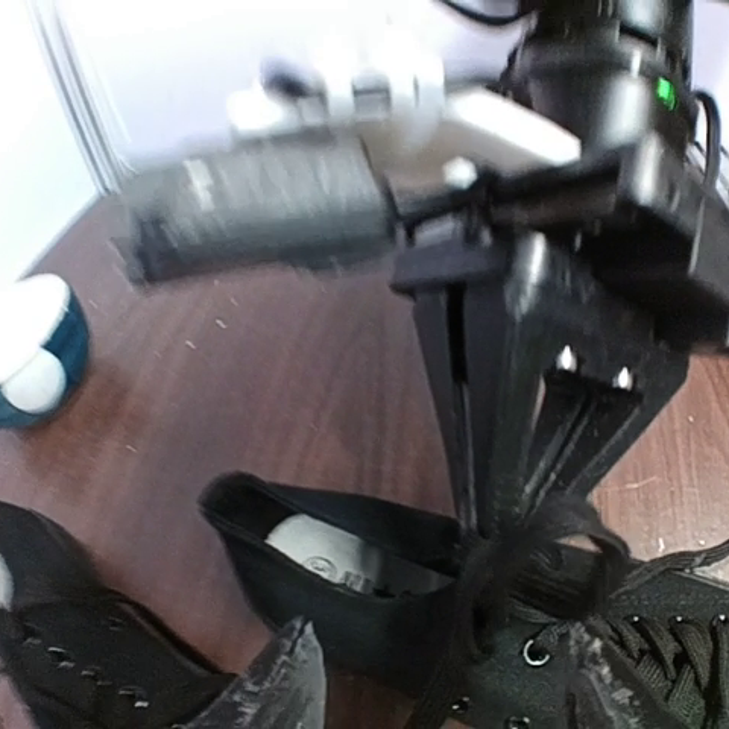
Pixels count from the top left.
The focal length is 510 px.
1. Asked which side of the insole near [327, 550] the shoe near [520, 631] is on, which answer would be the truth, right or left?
Right.
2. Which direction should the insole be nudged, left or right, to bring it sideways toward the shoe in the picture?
Right.
